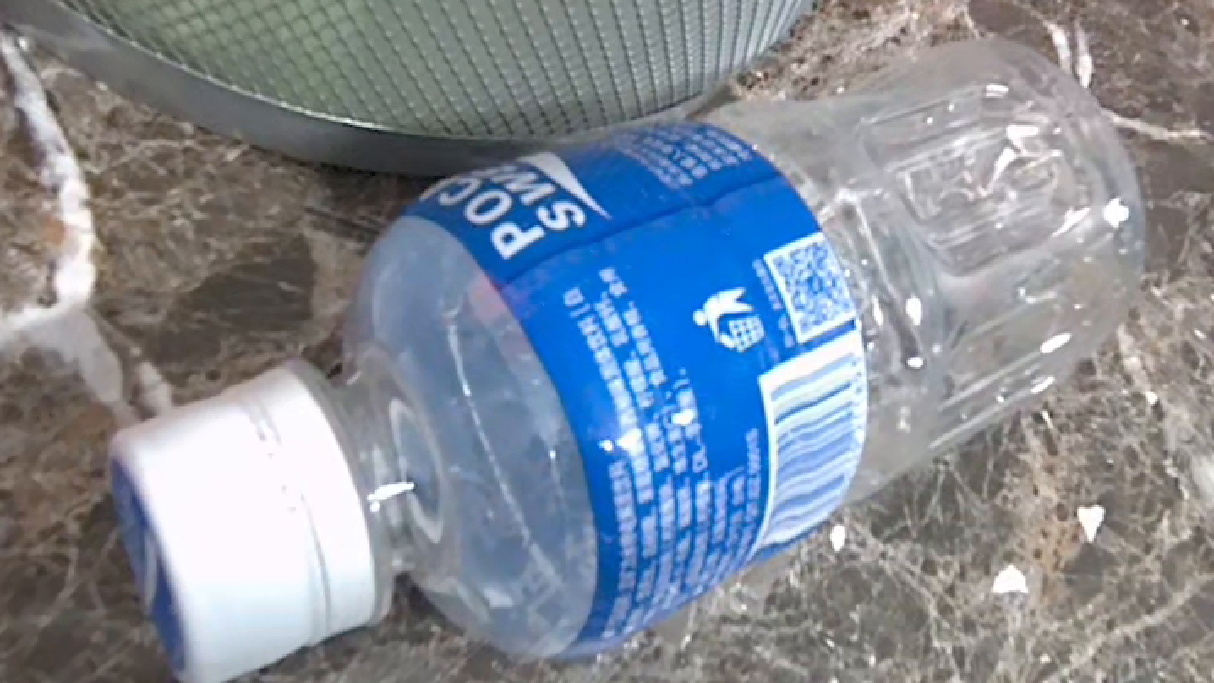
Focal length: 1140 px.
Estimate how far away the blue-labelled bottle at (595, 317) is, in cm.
14.1
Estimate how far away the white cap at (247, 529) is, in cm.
12.0
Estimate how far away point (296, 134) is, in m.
0.19
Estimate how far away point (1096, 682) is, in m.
0.23
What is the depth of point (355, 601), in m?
0.13
